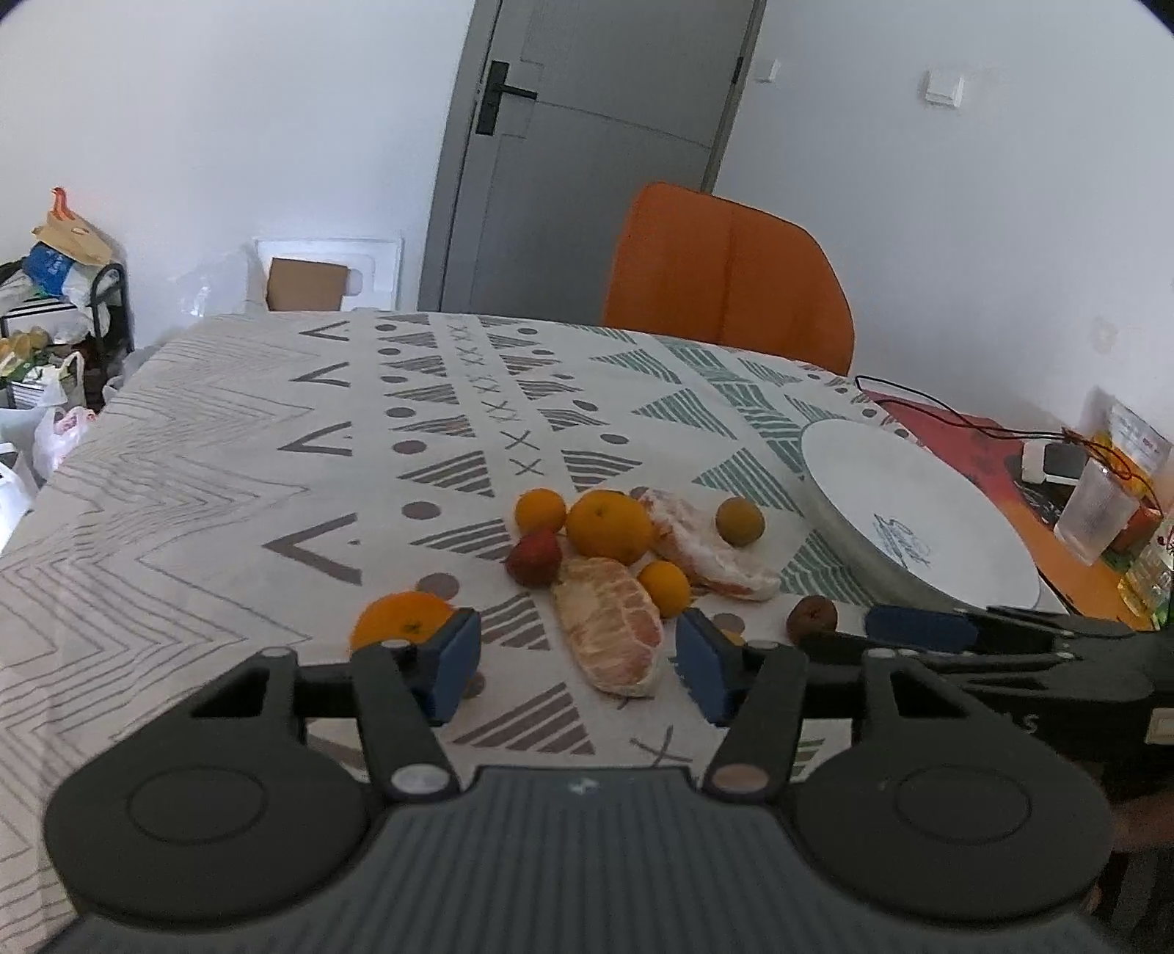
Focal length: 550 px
Which side of the yellow-green fruit at (739, 521), right or left in the image, would need padding to protect it from a sideways knock against the red fruit at (536, 561)? left
So that the arms' paths don't cross, which object should the right-hand arm in the image handle, the yellow-green fruit at (739, 521) or the red fruit at (536, 561)? the yellow-green fruit
